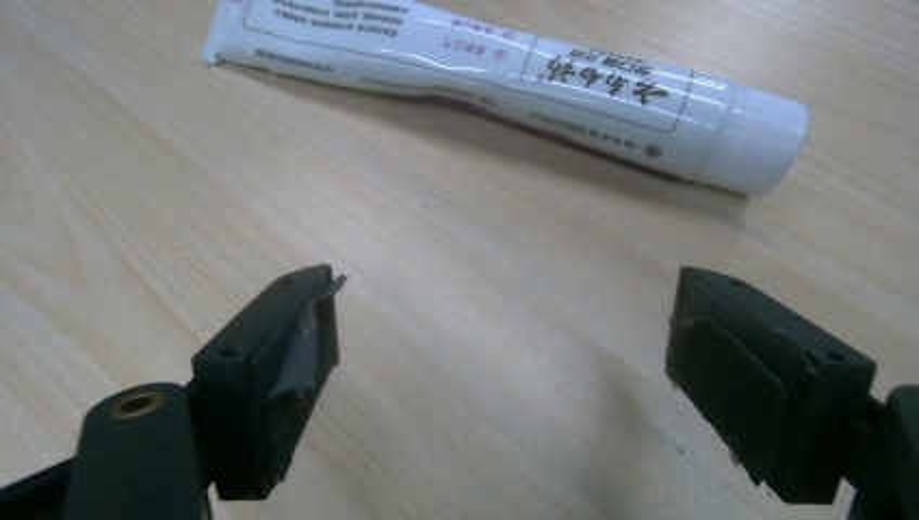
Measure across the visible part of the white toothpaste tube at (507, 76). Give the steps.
Physical size ≈ 2.4 cm
Edges: (498, 115), (518, 33)
Size in the image = √((518 − 498)² + (115 − 33)²) = 84 px
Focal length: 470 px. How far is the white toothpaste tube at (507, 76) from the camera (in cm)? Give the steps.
Depth = focal length × physical size / size in the image = 470 × 2.4 / 84 = 13.4 cm
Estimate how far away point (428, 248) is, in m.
0.14
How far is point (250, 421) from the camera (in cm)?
6.3
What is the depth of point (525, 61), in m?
0.13
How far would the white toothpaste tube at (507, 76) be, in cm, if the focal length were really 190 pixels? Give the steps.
Depth = focal length × physical size / size in the image = 190 × 2.4 / 84 = 5.4 cm
